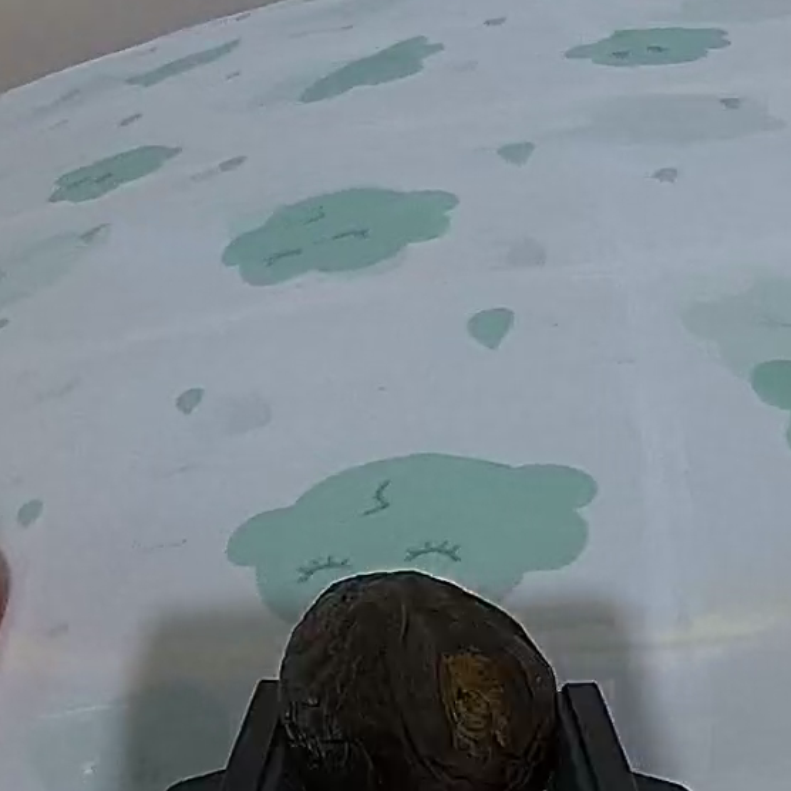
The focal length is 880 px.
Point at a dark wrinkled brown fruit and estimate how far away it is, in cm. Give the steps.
Pixel: (420, 702)
Opposite edges: (283, 714), (555, 714)
Apparent size = 555 - 283 = 272 px
Actual size ≈ 3.4 cm
Distance = focal length · actual size / apparent size = 880 · 3.4 / 272 = 11.0 cm
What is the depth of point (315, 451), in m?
0.192
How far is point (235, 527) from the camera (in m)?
0.182
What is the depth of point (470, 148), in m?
0.276
